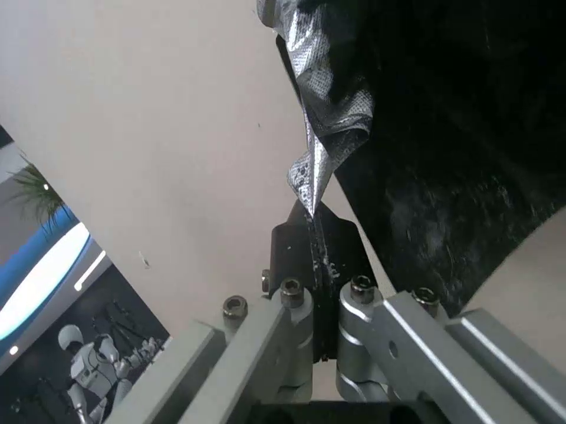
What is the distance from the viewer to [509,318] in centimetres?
44.9

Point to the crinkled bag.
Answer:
(321,135)

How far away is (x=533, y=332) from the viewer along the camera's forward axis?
43.8cm
